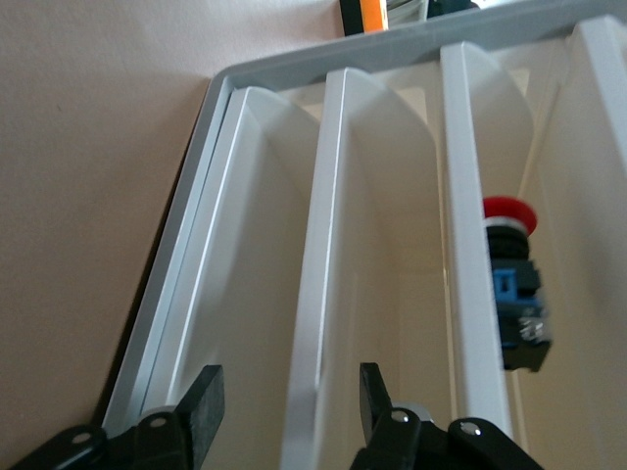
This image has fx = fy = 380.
In this picture, how far from the camera is the surface at column 579, row 170?
around 19.1 centimeters
In this picture, how far from the camera is the surface at column 113, row 385?
around 16.9 centimeters
In this picture, how far from the camera is the surface at column 79, row 154?
around 15.7 centimeters
In this picture, how far from the camera is the surface at column 560, row 308?
around 21.8 centimeters
In this picture, how far from the camera is the surface at column 11, row 190?
around 13.1 centimeters
